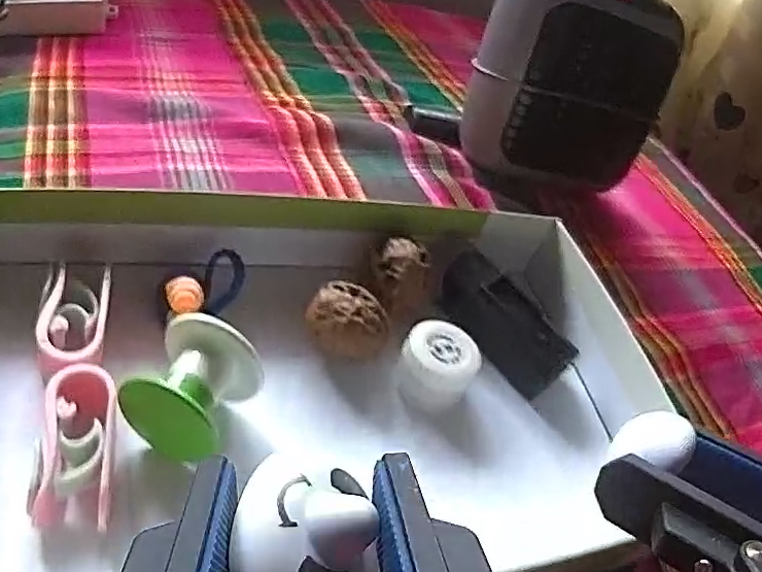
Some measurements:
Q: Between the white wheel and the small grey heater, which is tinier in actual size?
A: white wheel
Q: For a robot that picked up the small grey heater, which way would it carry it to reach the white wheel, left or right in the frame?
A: left
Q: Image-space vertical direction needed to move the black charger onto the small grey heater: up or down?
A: up
